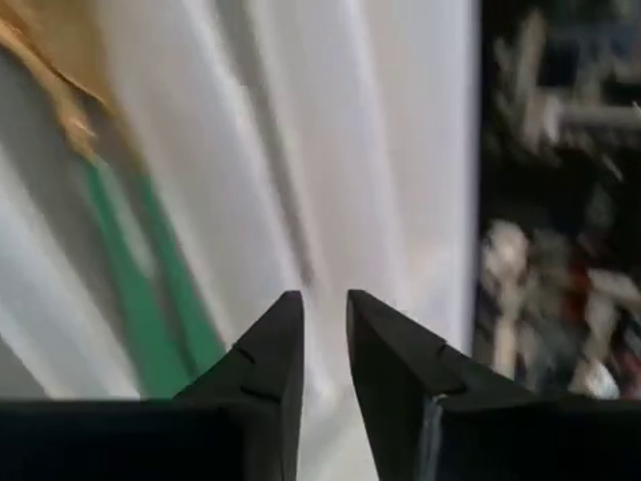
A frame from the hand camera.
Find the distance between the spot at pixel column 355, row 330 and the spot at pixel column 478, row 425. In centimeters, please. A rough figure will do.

4 centimeters

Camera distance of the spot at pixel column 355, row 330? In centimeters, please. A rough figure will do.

9 centimeters

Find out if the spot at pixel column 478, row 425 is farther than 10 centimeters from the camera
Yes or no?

No

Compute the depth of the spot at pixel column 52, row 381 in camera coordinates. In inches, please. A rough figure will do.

5 inches

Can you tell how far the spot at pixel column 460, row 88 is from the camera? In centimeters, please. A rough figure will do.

20 centimeters

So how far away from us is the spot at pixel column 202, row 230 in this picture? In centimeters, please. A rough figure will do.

15 centimeters

